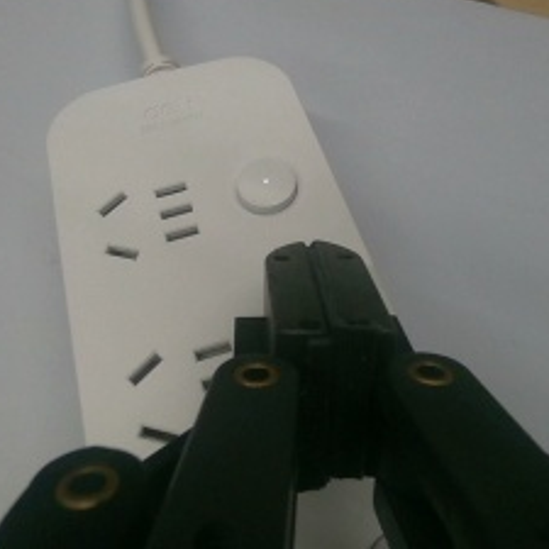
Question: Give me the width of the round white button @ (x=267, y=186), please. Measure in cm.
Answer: 1.4cm

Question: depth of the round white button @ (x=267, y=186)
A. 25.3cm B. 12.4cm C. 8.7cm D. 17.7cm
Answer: B

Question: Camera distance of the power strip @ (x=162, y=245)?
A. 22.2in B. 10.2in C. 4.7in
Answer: C

